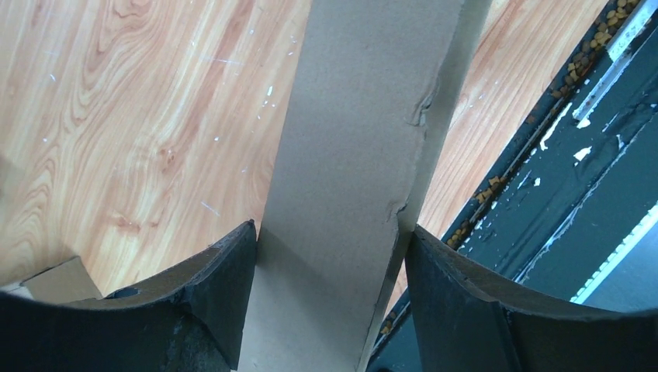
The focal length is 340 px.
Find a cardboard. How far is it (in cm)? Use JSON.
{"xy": [387, 50], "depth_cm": 10.7}
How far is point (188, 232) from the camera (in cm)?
34.8
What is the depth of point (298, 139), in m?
0.127
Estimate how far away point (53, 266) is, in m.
0.338
